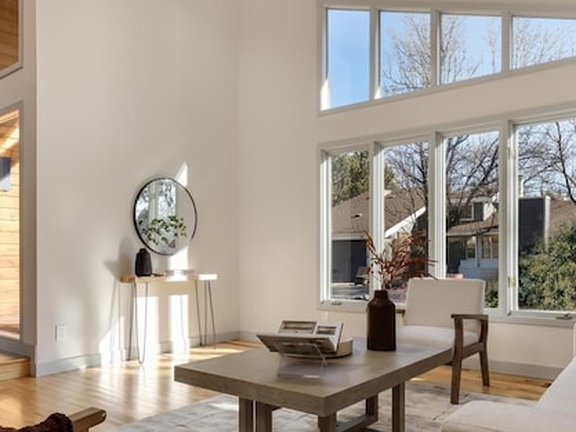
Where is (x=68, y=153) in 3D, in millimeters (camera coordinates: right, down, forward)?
(-1837, -518, 4505)

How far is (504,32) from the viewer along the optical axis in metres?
4.52

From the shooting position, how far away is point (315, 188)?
5.58 meters

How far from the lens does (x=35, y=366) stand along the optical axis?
4.20 metres

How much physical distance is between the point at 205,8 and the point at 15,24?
1889 millimetres

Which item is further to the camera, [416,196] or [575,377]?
[416,196]

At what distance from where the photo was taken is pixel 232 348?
18.0 ft

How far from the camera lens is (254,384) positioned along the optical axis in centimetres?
211

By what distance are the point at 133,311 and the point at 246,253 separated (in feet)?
5.01

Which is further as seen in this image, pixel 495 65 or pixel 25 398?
pixel 495 65

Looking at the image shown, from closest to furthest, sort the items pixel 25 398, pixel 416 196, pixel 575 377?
pixel 575 377 < pixel 25 398 < pixel 416 196

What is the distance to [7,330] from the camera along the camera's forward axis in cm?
505

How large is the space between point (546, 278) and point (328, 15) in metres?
3.40

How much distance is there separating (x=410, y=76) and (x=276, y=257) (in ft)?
7.51

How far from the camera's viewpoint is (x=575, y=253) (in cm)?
415

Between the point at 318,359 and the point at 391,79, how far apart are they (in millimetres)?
3500

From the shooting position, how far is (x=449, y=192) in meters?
4.85

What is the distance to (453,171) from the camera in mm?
4820

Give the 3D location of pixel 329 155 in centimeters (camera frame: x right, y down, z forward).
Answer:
(43, -63, 564)

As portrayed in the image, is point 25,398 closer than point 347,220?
Yes

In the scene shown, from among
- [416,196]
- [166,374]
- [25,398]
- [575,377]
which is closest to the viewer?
[575,377]

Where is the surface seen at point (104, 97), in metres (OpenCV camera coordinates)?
(-1.64, -1.06, 4.81)

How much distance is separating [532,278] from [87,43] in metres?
4.23
